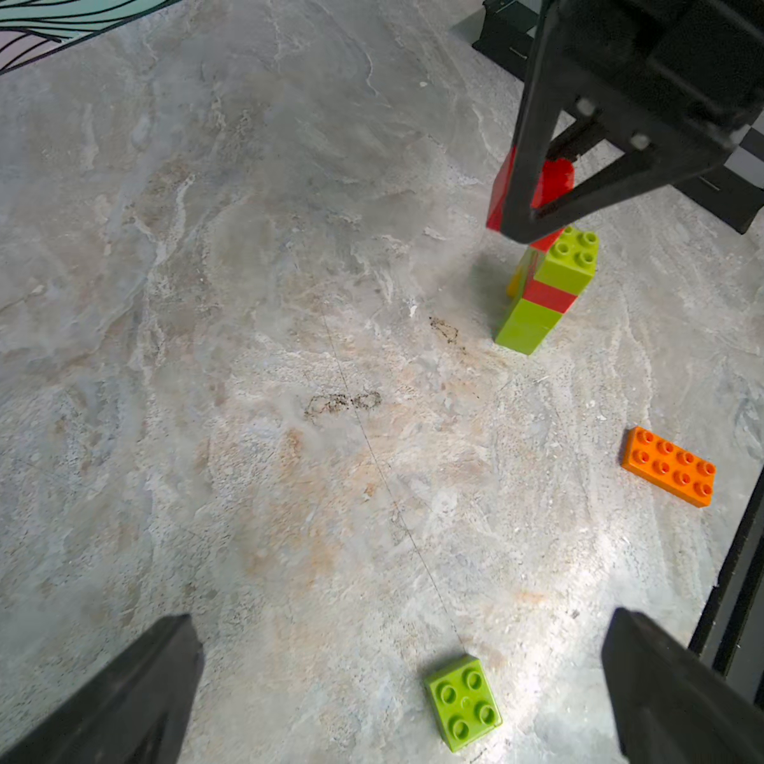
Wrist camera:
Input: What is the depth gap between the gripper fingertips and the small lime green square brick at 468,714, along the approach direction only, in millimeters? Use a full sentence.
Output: Along where the gripper points, the separation between its tips and the small lime green square brick at 468,714 is 77 mm.
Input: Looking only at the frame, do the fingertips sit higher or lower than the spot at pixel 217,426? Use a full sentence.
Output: In the frame, the fingertips appear lower than the spot at pixel 217,426.
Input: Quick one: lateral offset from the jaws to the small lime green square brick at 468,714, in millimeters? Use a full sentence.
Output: In the left-right direction, the small lime green square brick at 468,714 is displaced from the claw by 39 mm to the right.
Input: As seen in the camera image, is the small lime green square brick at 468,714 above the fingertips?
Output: No.
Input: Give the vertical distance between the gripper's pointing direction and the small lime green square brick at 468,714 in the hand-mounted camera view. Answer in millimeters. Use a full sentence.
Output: Looking through the wrist camera, the vertical separation between the gripper's forward line and the small lime green square brick at 468,714 is 176 mm down.
